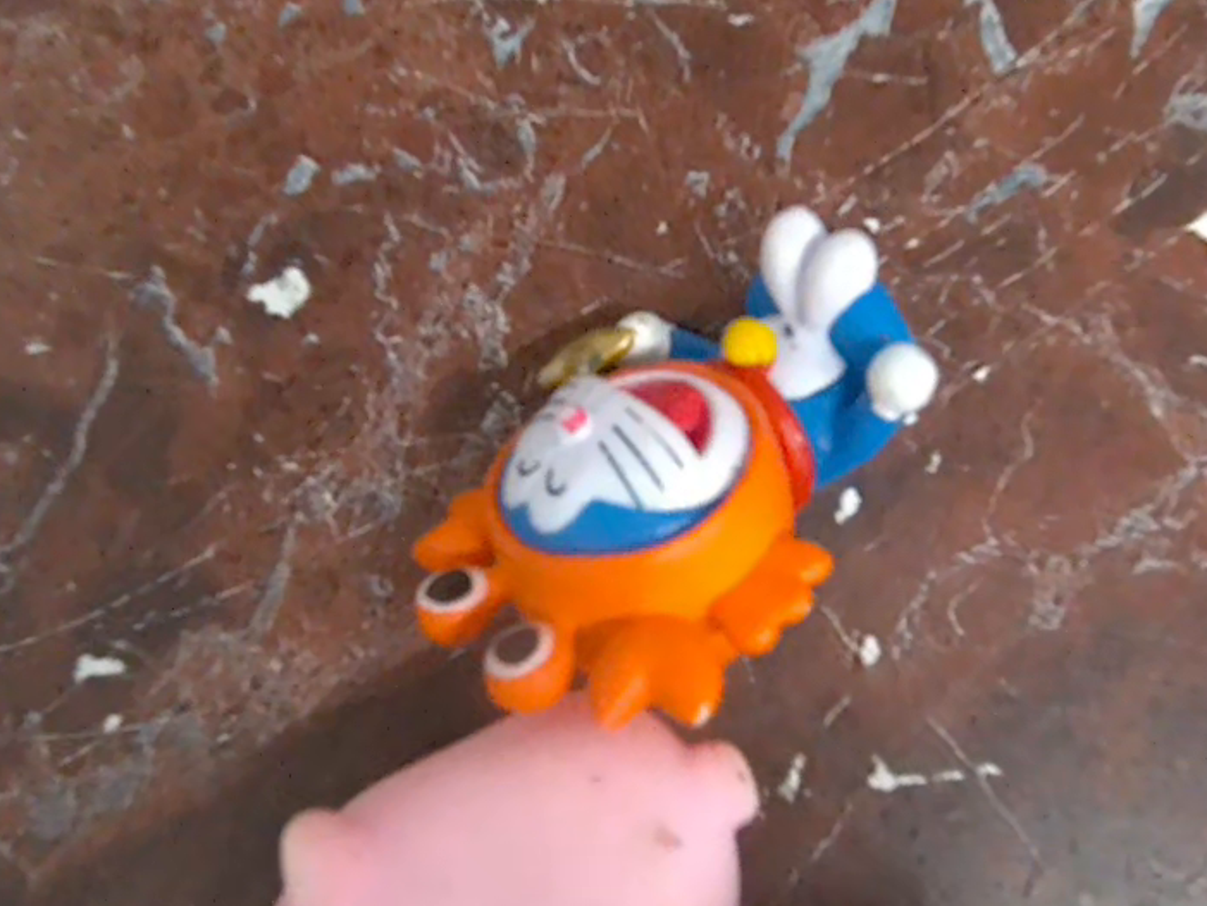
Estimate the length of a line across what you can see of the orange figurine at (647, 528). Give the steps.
Actual size ≈ 2.8 cm
Endpoints: (531, 420), (773, 646)
Size in pixels = √((773 − 531)² + (646 − 420)²) = 331 px
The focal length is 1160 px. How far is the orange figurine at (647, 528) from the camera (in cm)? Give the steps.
Distance from the camera = focal length × actual size / size in pixels = 1160 × 2.8 / 331 = 9.8 cm
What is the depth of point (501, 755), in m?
0.10
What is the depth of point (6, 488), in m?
0.12
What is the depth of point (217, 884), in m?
0.12
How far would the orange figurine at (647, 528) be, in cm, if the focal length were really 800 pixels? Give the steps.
Distance from the camera = focal length × actual size / size in pixels = 800 × 2.8 / 331 = 6.8 cm
